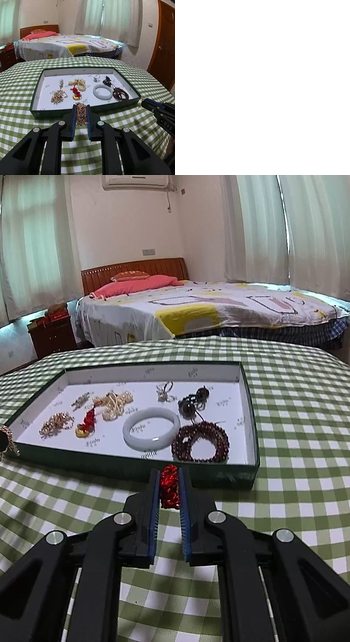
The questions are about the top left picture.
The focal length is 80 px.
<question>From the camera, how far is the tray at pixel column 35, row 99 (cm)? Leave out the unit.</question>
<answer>19.0</answer>
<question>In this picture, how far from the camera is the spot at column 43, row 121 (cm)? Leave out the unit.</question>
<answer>16.9</answer>
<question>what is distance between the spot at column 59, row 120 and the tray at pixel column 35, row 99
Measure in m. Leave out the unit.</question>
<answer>0.087</answer>
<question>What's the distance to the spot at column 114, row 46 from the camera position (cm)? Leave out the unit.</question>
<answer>127.0</answer>
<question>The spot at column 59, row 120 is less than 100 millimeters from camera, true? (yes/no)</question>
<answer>No</answer>
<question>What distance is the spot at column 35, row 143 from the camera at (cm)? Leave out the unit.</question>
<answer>4.6</answer>
